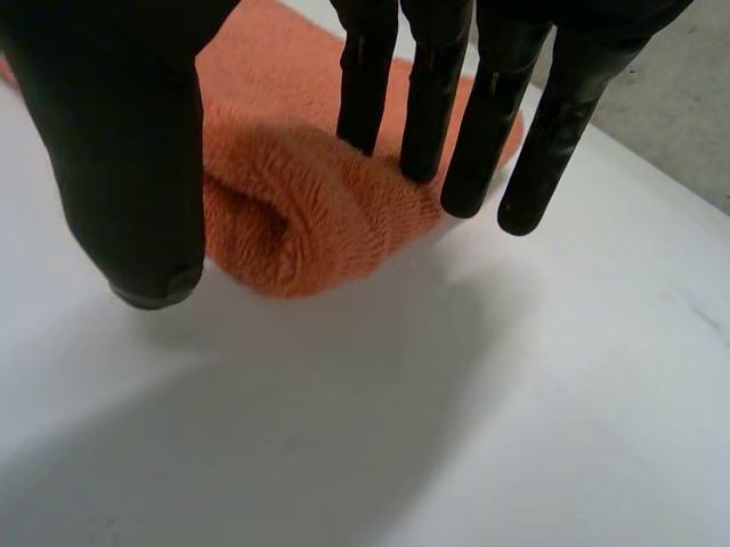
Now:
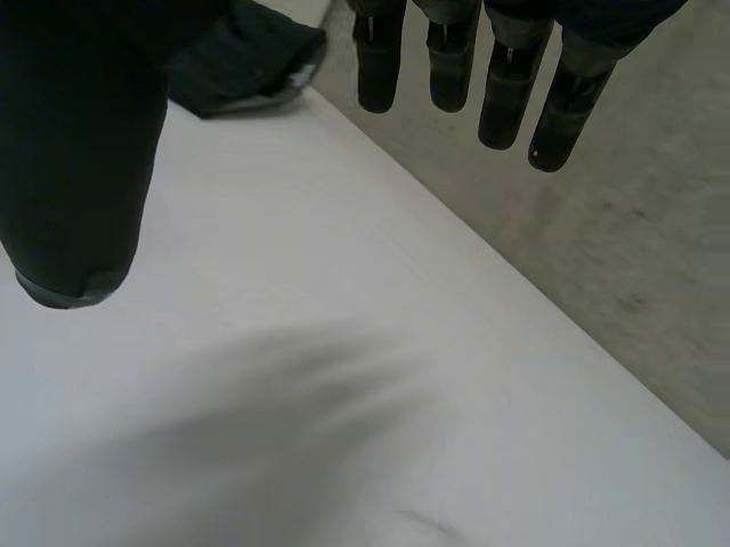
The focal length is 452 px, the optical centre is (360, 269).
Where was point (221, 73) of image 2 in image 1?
out of view
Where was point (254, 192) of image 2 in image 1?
out of view
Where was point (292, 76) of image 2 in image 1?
out of view
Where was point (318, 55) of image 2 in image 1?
out of view
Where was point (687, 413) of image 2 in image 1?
[686, 177]
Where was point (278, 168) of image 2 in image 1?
out of view
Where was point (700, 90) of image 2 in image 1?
out of view
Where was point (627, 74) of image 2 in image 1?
out of view
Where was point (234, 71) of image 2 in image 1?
out of view
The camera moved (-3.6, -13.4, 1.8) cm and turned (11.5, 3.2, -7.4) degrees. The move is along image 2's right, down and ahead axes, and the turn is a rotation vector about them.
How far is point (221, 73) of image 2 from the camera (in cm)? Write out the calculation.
In image 1: out of view, so can't triangulate
Estimated depth ≈ 53.2 cm
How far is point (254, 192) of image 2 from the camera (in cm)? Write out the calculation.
In image 1: out of view, so can't triangulate
Estimated depth ≈ 39.6 cm
